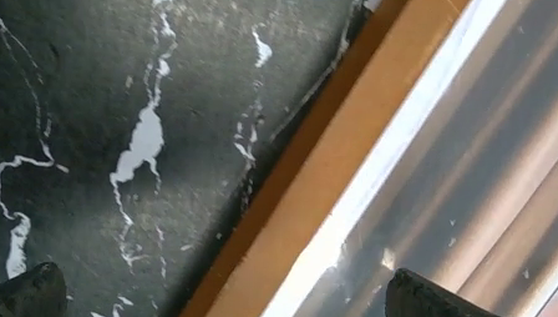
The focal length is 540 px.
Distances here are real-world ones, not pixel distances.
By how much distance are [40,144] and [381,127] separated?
0.395 feet

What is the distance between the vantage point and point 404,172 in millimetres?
216

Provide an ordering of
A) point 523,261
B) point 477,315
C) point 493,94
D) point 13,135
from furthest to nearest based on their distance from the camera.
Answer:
point 523,261
point 493,94
point 13,135
point 477,315

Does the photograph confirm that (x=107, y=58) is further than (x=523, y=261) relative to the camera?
No

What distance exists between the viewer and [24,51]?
0.163m

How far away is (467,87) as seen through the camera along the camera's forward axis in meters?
0.217

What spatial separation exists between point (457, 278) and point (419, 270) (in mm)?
21

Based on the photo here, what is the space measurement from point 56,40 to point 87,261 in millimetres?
76

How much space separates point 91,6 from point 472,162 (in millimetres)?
157

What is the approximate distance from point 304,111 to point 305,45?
2.3cm

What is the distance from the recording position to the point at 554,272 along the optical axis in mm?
259

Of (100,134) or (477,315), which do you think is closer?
(477,315)

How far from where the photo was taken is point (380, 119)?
8.00 inches

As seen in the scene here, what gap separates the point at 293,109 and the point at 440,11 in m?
0.059

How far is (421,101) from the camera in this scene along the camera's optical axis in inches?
8.14

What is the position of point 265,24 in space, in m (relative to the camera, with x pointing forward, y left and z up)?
(0.189, 0.005, 0.045)

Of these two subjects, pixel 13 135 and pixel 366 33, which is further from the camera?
pixel 366 33

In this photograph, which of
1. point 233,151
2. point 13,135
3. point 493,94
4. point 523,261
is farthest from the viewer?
point 523,261

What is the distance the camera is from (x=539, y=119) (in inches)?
9.17

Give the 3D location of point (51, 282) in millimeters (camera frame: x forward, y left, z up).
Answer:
(132, 59, -32)

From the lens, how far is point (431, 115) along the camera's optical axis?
8.37 inches

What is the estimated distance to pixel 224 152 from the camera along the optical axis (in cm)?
19.6

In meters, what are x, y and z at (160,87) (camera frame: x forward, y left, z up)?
(0.181, 0.040, 0.023)
